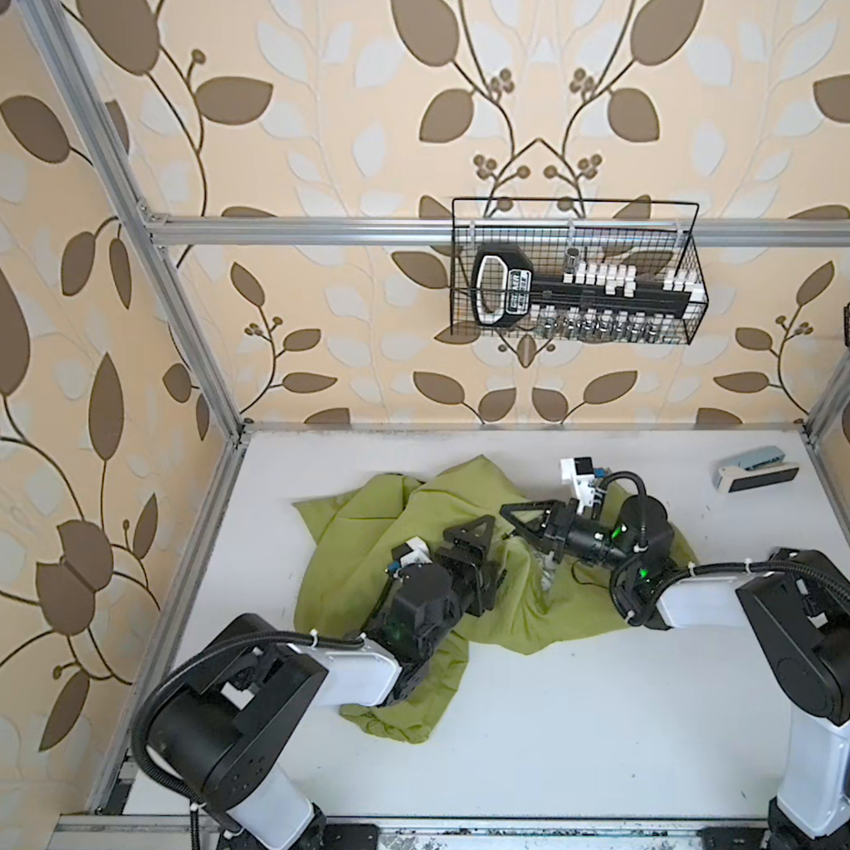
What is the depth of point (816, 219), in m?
0.93
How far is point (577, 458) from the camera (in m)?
0.86
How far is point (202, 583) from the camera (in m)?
1.02
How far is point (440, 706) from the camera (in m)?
0.87
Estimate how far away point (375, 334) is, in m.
1.10
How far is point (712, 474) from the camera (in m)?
1.14
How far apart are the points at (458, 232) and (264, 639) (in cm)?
66.8
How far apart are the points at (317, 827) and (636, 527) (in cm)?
49.5
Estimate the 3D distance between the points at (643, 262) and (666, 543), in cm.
47.7
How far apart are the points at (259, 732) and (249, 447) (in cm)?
85.3
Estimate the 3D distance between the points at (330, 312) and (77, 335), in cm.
38.5
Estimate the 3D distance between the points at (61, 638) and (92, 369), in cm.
36.5
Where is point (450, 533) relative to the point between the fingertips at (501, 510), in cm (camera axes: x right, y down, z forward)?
-7.0, 2.9, -4.7
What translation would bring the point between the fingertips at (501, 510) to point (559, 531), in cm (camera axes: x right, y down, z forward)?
7.3, 2.5, -7.4
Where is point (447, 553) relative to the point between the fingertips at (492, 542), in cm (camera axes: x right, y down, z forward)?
-6.0, 0.6, -9.0
